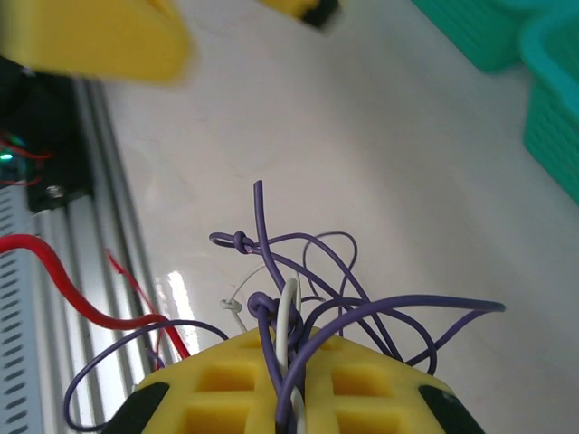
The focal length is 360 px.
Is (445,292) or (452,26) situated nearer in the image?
(445,292)

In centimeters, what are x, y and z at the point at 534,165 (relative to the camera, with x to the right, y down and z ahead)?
(21.3, -4.5, 30.4)

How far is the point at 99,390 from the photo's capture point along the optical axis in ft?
0.935

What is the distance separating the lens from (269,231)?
1.042 feet

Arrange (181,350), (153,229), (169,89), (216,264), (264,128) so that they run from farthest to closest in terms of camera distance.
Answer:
1. (169,89)
2. (264,128)
3. (153,229)
4. (216,264)
5. (181,350)

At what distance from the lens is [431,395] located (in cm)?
6.0

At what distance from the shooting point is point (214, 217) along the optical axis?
13.08 inches

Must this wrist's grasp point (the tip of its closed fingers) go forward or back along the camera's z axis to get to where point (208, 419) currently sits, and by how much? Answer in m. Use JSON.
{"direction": "back", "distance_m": 0.035}

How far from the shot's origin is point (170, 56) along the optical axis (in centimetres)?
8.3

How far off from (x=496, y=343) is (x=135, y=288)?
29.5cm

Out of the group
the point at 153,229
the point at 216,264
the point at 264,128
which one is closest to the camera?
the point at 216,264

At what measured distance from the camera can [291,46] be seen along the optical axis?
405mm

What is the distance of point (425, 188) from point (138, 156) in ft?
0.947

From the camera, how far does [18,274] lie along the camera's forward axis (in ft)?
1.117

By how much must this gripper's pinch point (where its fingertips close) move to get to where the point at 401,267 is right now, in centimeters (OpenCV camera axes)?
(9.0, 0.7, 19.3)

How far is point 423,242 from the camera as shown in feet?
0.959

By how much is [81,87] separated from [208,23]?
0.575 feet

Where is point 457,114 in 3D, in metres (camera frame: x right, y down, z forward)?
(0.161, -0.098, 0.335)

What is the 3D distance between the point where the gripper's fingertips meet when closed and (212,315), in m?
0.217

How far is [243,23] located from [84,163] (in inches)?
9.79

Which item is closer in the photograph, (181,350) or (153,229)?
(181,350)

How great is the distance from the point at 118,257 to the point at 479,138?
0.351 meters

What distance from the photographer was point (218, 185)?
13.59 inches

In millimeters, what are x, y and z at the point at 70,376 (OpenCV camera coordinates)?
(-181, 133, 293)

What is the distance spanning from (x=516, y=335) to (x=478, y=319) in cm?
2.7

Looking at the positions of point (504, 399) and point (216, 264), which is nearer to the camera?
point (504, 399)

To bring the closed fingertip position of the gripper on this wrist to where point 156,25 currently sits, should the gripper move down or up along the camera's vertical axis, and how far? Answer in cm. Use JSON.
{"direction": "up", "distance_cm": 7.6}
